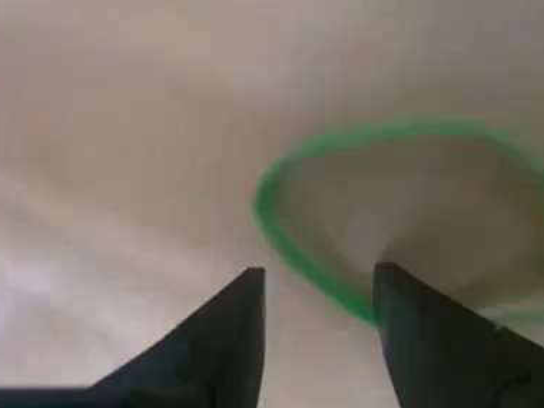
Find the distance between the spot at [47, 9] and the camera. I need it in centimeters.
Answer:
The camera sees the spot at [47, 9] at a depth of 9.0 centimeters.
Estimate the camera's range to the spot at [158, 319]. I need it in centimeters.
Answer:
The camera is separated from the spot at [158, 319] by 12.2 centimeters.
I need to know if the spot at [3, 128] is closer than 20 centimeters to the camera. True or false?
Answer:
True
What is the distance between the spot at [47, 9] and the spot at [16, 351], measured point to point in centimeters?
Answer:
The real-world distance between the spot at [47, 9] and the spot at [16, 351] is approximately 11.8 centimeters.
How far would I have to move to get from the spot at [196, 255] to the spot at [158, 319] in a straight line in centimeters?
Answer:
The distance separating the spot at [196, 255] and the spot at [158, 319] is roughly 2.7 centimeters.
